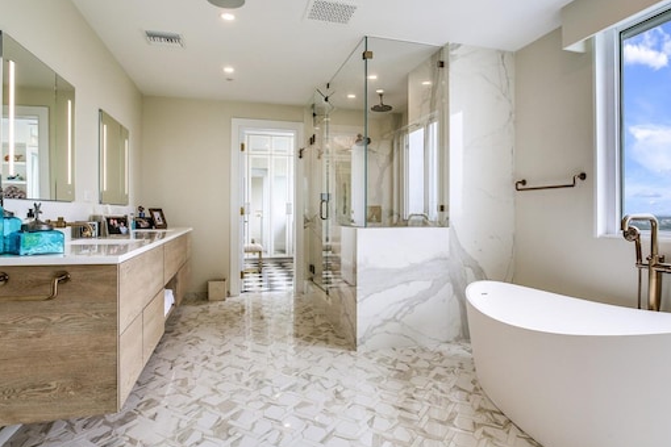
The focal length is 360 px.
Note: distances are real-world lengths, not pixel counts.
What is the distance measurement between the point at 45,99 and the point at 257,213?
594cm

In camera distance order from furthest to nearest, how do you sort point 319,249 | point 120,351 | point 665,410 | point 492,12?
point 319,249 > point 492,12 > point 120,351 > point 665,410

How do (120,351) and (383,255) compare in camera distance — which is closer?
(120,351)

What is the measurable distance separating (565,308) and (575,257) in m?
0.48

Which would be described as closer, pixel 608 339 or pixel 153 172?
pixel 608 339

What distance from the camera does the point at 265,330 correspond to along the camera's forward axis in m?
3.24

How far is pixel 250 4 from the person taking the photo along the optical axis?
2318 millimetres

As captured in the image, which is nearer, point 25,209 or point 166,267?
point 25,209

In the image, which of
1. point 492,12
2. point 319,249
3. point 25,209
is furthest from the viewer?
point 319,249

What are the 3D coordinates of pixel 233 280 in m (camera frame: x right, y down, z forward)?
(-1.24, 0.70, 4.48)

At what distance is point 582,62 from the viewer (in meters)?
2.34

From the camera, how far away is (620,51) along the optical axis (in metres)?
2.20

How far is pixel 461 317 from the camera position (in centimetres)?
294

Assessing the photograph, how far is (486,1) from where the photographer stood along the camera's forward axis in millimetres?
2232

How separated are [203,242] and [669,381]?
4252 mm

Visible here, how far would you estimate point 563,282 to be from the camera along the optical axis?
2532 millimetres

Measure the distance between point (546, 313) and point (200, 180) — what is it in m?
3.84

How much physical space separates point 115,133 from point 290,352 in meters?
2.40

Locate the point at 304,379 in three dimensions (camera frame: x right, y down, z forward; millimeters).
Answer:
(-191, 991, 2313)

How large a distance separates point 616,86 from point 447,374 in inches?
85.8

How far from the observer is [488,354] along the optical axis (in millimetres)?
1945

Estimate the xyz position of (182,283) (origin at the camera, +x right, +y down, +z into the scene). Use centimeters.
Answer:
(-143, 56, 346)

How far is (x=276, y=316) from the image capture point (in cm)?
368
